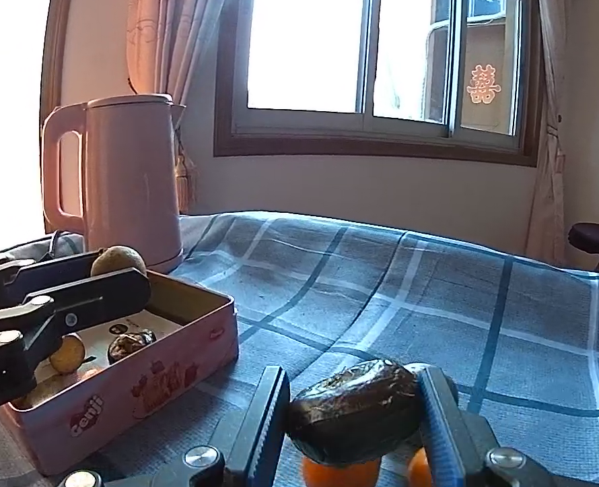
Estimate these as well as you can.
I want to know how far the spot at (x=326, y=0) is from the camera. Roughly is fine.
55in.
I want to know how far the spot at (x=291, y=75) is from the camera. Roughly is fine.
56in.
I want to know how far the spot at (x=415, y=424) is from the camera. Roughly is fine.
4in.
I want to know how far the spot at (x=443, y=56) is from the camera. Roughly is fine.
69in.
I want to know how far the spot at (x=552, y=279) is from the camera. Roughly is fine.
15in.
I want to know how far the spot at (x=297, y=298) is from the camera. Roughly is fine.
17in.
